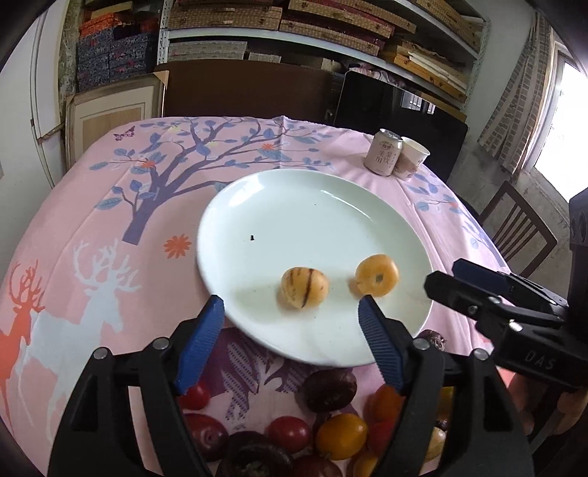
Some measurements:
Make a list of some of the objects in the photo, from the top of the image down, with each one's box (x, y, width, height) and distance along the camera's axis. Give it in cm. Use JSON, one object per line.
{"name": "pink beverage can", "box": [364, 129, 39, 47], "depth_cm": 39.7}
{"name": "paper cup", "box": [393, 136, 37, 45], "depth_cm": 40.2}
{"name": "white plate", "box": [197, 169, 235, 198], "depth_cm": 25.8}
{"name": "yellow tomato", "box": [355, 254, 44, 43], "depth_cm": 20.9}
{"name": "yellow striped fruit", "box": [281, 267, 48, 42], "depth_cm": 17.7}
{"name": "dark brown fruit", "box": [418, 329, 28, 22], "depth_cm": 18.0}
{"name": "dark brown fruit", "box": [301, 369, 56, 44], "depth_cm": 13.0}
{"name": "red tomato", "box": [178, 381, 33, 30], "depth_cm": 12.0}

